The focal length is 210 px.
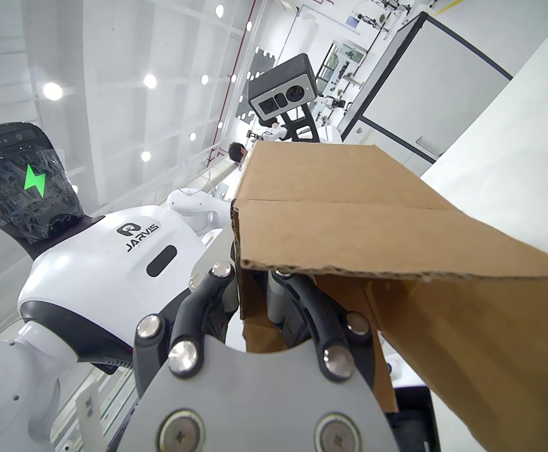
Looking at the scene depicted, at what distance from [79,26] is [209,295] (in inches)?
165.10

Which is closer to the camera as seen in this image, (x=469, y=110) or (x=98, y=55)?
(x=469, y=110)

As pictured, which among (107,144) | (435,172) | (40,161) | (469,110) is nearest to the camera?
(40,161)

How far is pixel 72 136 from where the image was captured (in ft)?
10.152

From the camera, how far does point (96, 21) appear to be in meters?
2.518

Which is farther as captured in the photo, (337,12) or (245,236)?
(337,12)

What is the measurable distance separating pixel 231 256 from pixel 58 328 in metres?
0.355

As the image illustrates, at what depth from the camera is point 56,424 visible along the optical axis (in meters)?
2.902

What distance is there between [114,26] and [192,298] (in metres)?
4.482

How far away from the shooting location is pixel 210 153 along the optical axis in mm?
6501

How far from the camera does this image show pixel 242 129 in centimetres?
648.5

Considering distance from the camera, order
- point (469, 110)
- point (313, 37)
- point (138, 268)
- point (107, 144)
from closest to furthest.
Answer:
point (138, 268) → point (469, 110) → point (107, 144) → point (313, 37)

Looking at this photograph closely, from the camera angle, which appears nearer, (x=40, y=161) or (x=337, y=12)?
(x=40, y=161)

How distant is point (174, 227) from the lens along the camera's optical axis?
0.403 m

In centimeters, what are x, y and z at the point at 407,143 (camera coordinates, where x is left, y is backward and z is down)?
(-59.2, -82.5, -32.0)

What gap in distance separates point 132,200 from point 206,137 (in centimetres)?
290.2

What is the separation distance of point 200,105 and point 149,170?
7.020 feet

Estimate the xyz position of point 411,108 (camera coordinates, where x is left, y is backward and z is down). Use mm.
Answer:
(-567, -754, -433)

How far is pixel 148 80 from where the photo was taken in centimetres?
363.2

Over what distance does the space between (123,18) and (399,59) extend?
4.139 metres

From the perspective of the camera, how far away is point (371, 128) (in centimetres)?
83.8

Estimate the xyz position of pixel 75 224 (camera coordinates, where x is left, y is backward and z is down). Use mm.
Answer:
(389, -412, 8)

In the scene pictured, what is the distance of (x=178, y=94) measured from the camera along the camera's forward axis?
4.429m
